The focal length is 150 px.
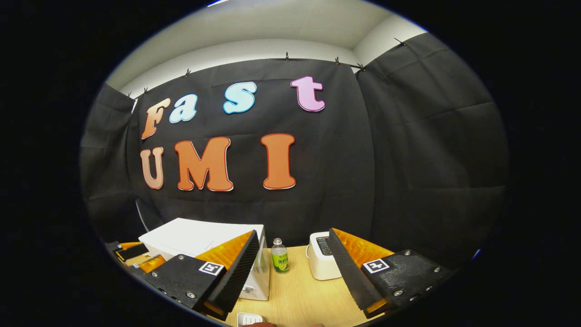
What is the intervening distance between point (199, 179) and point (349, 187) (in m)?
0.777

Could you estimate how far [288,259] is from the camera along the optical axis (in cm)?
52.0

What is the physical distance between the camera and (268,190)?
668mm

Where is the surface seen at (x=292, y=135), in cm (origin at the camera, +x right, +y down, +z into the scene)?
(0.1, -17.3, 69.0)

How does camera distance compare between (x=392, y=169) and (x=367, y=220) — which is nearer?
(x=392, y=169)

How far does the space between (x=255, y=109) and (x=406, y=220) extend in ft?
3.228

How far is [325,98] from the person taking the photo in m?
0.727

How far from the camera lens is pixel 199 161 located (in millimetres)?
630

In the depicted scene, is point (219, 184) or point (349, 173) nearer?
point (219, 184)

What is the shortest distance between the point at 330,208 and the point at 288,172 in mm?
302

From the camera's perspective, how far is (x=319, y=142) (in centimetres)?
70.6

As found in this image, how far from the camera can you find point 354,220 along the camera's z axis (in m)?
0.715

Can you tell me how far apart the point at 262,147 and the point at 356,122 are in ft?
1.783

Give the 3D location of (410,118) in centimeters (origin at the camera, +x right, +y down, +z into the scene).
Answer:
(58.1, -27.0, 50.1)

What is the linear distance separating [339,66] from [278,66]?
1.465ft

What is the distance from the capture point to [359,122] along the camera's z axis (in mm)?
740

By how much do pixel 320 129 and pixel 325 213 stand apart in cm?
49.0

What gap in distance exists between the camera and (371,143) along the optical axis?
0.743m

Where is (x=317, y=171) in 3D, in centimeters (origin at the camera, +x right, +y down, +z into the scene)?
(12.3, 2.7, 69.8)

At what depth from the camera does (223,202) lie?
2.100 feet
